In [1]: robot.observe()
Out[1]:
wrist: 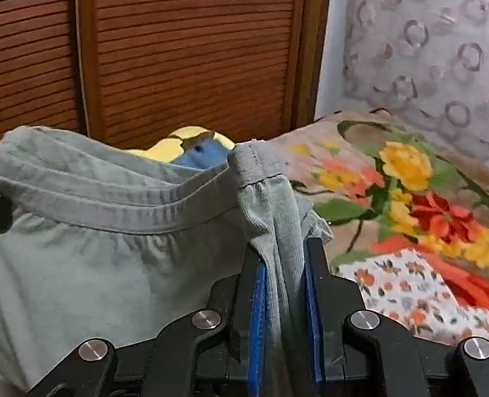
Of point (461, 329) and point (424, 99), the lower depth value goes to point (461, 329).
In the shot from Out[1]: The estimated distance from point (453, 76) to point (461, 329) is 153.0 cm.
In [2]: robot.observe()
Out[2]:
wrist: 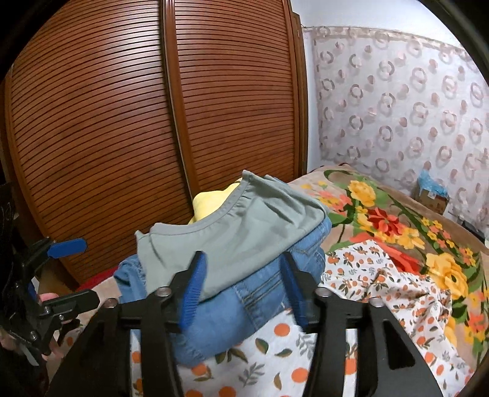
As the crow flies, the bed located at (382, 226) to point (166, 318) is 93.7 cm.
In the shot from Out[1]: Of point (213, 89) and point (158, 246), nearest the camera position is point (158, 246).
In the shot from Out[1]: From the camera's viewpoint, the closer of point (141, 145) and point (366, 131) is point (141, 145).
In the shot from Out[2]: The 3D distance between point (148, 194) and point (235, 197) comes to 55.8 cm.
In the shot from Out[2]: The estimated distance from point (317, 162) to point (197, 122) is 174.4 cm.
